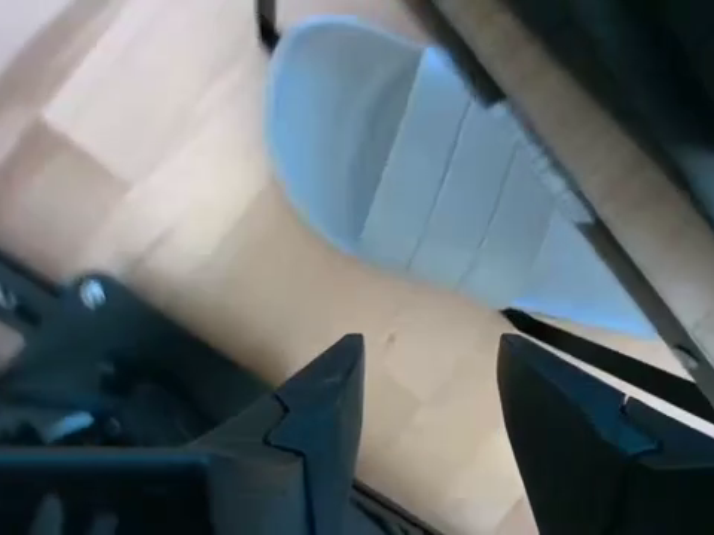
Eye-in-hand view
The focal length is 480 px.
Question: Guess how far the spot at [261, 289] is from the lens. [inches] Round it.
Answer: Somewhere near 10 in.

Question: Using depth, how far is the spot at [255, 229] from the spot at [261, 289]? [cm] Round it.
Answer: approx 3 cm

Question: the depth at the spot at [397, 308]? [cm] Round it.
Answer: The spot at [397, 308] sits about 26 cm away.

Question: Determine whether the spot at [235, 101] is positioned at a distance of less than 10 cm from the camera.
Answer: no

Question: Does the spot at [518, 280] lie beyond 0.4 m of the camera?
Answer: no

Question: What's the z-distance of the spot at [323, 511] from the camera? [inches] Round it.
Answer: Its depth is about 3 in.

